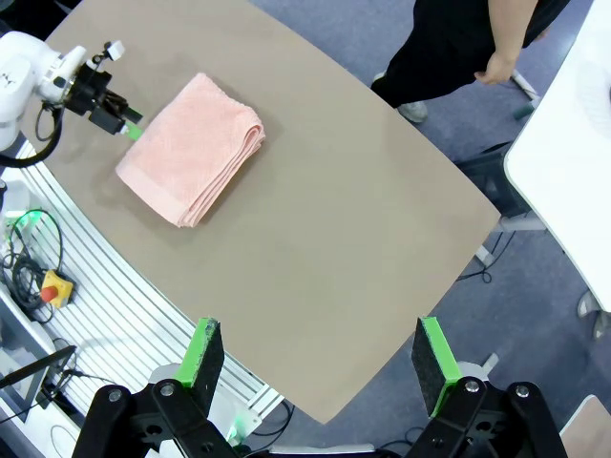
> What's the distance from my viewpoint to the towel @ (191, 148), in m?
0.602 m
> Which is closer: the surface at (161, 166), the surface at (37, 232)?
the surface at (161, 166)
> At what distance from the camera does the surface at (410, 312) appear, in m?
0.667 m
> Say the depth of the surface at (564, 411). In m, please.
1.606 m
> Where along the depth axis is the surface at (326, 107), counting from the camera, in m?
0.668 m
